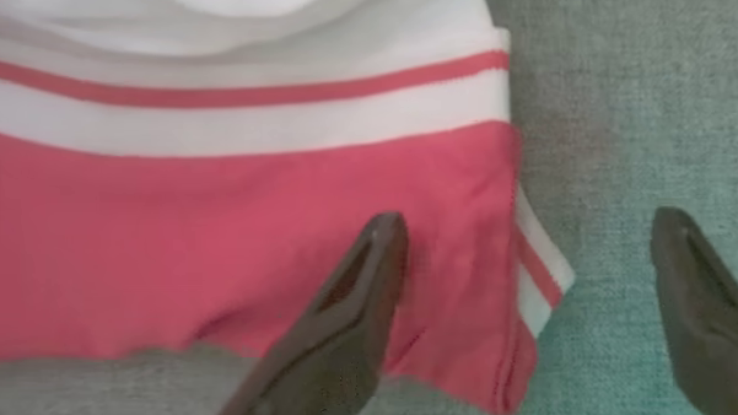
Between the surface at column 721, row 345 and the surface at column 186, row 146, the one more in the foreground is the surface at column 721, row 345.
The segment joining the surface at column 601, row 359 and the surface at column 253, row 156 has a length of 82mm.
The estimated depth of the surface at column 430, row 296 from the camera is 115mm.
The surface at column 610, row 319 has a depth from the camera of 120mm.
